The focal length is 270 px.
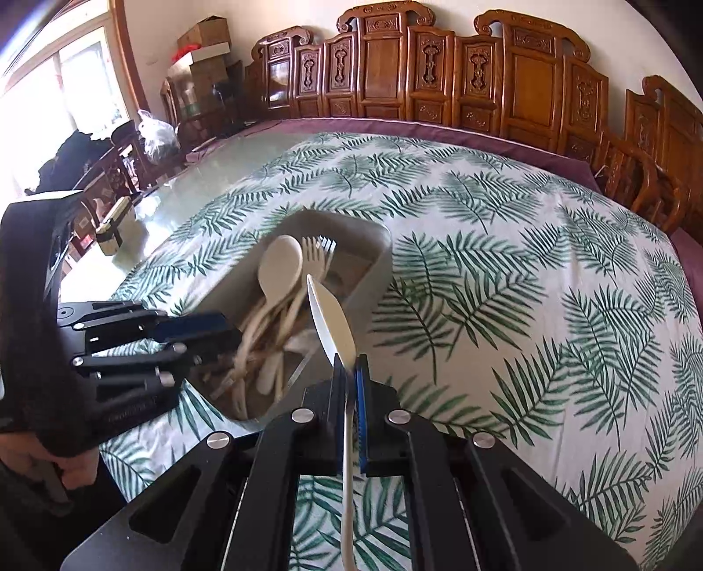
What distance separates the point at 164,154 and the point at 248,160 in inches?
50.59

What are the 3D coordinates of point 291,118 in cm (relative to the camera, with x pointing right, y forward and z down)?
(-35.9, 137.4, -109.4)

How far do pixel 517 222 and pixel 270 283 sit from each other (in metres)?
0.329

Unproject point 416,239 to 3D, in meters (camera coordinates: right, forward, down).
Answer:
(0.079, 0.311, -0.068)

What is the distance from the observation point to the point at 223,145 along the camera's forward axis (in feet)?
2.598

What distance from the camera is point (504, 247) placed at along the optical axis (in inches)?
11.28

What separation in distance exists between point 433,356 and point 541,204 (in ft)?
1.120

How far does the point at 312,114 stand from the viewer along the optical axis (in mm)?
1289

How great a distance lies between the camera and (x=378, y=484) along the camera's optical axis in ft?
0.509

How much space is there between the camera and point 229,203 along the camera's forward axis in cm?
44.7

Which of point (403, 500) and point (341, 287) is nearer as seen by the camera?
point (403, 500)

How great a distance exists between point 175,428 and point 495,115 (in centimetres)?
133.3

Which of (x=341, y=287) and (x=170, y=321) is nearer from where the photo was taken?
(x=170, y=321)

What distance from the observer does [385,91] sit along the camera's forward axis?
3.348ft

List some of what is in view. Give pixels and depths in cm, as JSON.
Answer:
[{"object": "white plastic spoon", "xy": [332, 320], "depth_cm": 12.7}]

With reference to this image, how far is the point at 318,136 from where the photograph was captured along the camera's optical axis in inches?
25.03

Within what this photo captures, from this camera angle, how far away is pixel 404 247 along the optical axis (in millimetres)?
300

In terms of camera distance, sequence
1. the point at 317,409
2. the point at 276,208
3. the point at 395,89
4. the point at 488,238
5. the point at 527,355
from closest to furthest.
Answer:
the point at 317,409
the point at 527,355
the point at 488,238
the point at 276,208
the point at 395,89
